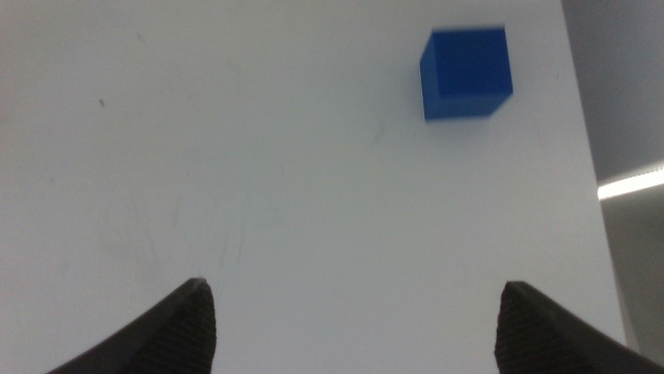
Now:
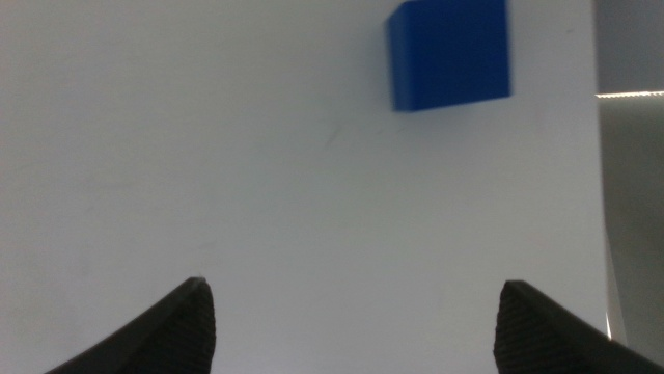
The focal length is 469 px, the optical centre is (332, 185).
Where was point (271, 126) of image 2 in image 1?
[330, 124]
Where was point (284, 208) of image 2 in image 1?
[334, 188]
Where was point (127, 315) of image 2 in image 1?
[194, 265]
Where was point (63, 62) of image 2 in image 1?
[190, 71]
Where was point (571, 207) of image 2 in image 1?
[573, 209]
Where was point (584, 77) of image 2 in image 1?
[573, 107]
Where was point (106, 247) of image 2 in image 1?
[190, 206]
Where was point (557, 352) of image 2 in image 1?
on the gripper
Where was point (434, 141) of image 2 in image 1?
[456, 147]
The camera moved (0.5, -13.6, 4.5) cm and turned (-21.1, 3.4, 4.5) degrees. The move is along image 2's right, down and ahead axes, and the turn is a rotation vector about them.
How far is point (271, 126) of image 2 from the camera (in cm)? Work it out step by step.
Same point in image 1: (330, 124)
Lens distortion: small
With the camera's turn undone = (330, 124) rotated by (21.1, -3.4, -4.5) degrees = (287, -68)
Disparity in y = -68 - 126 = -194 px
Pixels from centre = -68 - 185 = -253 px
Depth = (focal length * move down - pixels from centre * move ahead) / disparity = (469 * (-13.6) - (-253) * 4.5) / (-194) = (-6378.4 - (-1138.5)) / (-194) = -5239.9 / (-194) = 27.0 cm
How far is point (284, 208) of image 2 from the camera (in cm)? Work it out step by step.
Same point in image 1: (334, 188)
Lens distortion: small
With the camera's turn undone = (334, 188) rotated by (21.1, -3.4, -4.5) degrees = (298, 8)
Disparity in y = 8 - 208 = -200 px
Pixels from centre = 8 - 185 = -177 px
Depth = (focal length * move down - pixels from centre * move ahead) / disparity = (469 * (-13.6) - (-177) * 4.5) / (-200) = (-6378.4 - (-796.5)) / (-200) = -5581.9 / (-200) = 27.9 cm
